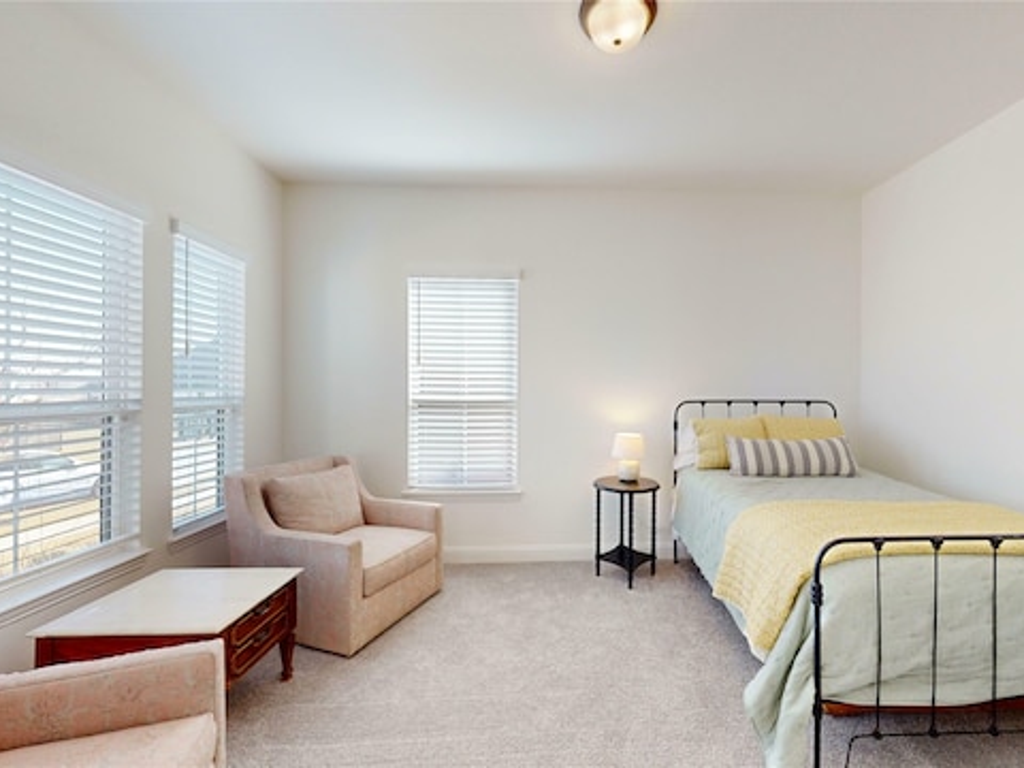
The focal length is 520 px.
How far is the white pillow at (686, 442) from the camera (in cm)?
368.0
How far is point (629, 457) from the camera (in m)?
3.533
